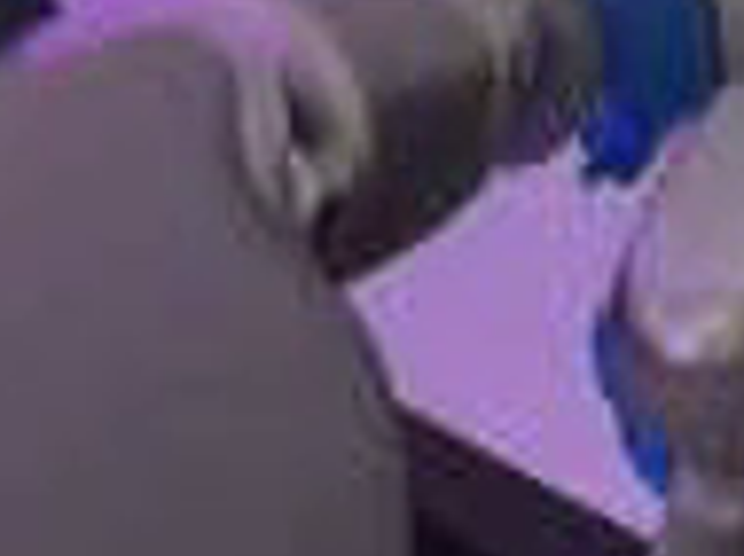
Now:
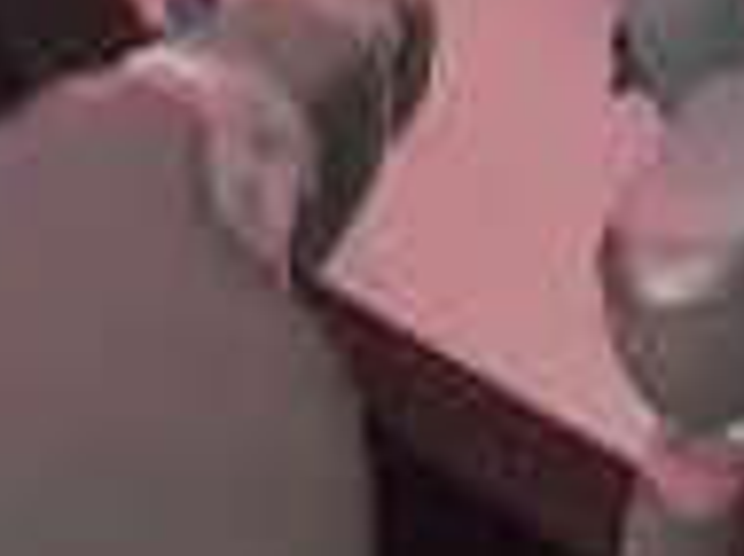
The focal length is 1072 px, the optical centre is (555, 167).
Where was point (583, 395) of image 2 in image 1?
[587, 472]
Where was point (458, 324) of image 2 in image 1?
[441, 402]
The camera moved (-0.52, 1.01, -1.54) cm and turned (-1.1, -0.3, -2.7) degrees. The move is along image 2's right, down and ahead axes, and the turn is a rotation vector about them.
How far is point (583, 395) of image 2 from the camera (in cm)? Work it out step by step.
In image 1: (587, 472)
Lens distortion: too large to triangulate
Depth by eye ≈ 32.6 cm
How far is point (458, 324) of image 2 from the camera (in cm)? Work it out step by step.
In image 1: (441, 402)
Lens distortion: too large to triangulate
Depth by eye ≈ 36.3 cm
